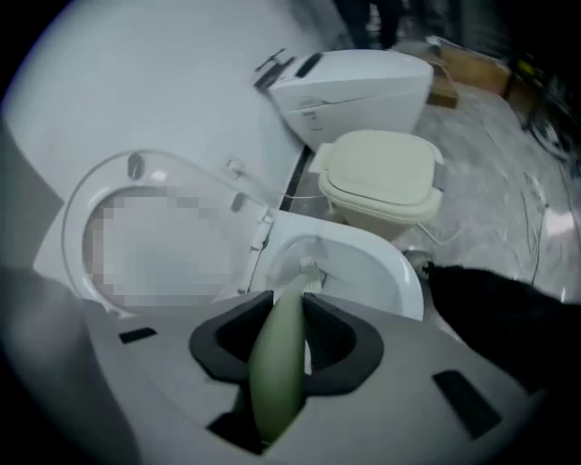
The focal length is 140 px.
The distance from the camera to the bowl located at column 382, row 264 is twenty-three centimetres.
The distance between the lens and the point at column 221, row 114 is thirty-nine centimetres.
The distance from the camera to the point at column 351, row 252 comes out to thirty-two centimetres.
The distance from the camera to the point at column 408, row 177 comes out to twenty-one centimetres.
